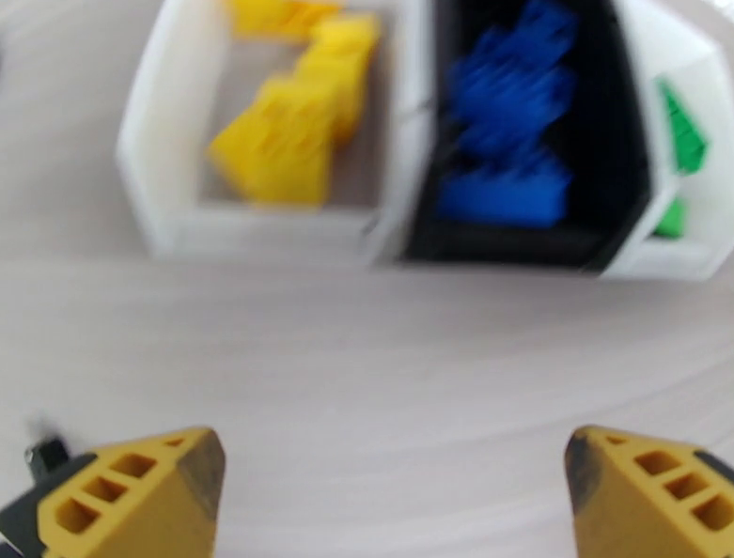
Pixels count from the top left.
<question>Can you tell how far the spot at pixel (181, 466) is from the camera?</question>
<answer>About 7.4 cm.</answer>
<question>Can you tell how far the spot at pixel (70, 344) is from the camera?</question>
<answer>About 19.4 cm.</answer>
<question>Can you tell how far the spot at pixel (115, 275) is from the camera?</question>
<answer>About 19.9 cm.</answer>
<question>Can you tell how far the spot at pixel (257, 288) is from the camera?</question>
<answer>About 20.8 cm.</answer>
